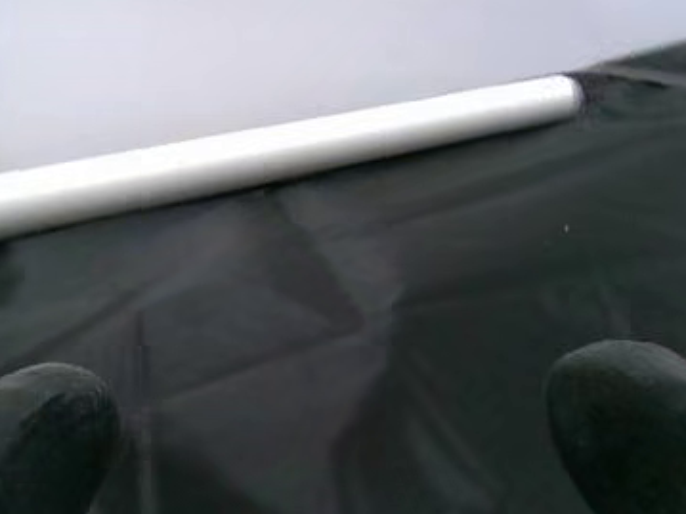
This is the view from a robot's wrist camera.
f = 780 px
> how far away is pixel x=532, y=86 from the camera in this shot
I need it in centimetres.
56 centimetres.
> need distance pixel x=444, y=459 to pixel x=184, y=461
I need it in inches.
3 inches.
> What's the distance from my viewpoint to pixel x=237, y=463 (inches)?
9 inches.
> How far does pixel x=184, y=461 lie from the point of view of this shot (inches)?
9 inches.
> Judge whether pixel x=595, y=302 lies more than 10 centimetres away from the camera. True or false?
True.
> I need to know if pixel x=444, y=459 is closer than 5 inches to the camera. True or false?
False.
